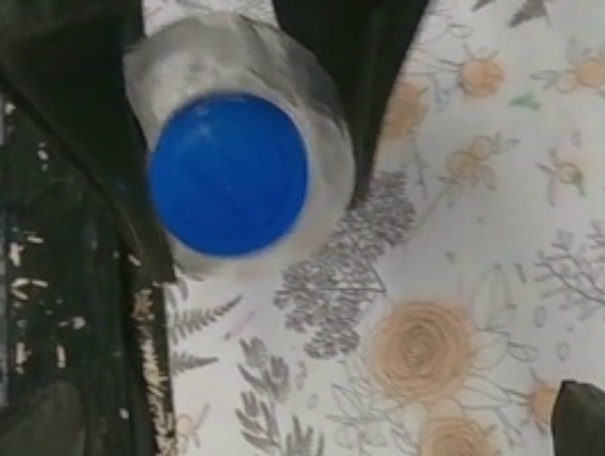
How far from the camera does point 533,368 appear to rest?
0.317 m

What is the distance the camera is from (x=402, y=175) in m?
0.368

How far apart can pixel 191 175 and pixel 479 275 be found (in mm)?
200

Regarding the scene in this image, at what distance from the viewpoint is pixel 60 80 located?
152 mm

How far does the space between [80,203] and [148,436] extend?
124 millimetres

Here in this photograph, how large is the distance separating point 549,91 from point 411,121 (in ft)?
0.187

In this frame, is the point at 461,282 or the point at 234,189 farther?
the point at 461,282

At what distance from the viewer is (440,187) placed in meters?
0.358

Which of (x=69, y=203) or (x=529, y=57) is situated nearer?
(x=529, y=57)

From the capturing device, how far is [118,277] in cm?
41.5

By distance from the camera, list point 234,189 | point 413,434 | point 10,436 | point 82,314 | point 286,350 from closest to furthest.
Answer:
point 10,436 < point 234,189 < point 413,434 < point 286,350 < point 82,314

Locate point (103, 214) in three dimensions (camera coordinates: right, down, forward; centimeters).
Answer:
(-9.5, -0.6, 43.1)

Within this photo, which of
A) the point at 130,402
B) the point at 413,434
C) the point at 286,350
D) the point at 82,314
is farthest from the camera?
the point at 82,314

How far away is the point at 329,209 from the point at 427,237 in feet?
0.500

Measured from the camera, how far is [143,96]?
190 mm

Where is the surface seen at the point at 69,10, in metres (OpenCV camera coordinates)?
(-0.034, -0.032, 0.134)

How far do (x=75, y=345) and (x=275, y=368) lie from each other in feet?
0.347

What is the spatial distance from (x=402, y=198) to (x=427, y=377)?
75mm

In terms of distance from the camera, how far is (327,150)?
0.670ft

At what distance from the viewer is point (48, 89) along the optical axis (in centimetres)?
15.3

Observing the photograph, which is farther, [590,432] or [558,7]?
[558,7]

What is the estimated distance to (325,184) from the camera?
203mm

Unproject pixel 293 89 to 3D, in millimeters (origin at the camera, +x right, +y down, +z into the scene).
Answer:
(-2, -30, 196)
